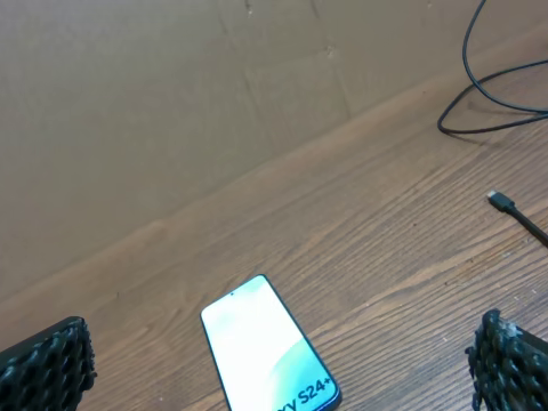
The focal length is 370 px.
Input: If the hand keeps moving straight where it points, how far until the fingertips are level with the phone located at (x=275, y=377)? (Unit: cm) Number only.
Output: 11.6
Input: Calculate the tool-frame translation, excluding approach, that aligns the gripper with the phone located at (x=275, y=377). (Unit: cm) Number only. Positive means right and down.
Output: [0.3, 15.8]
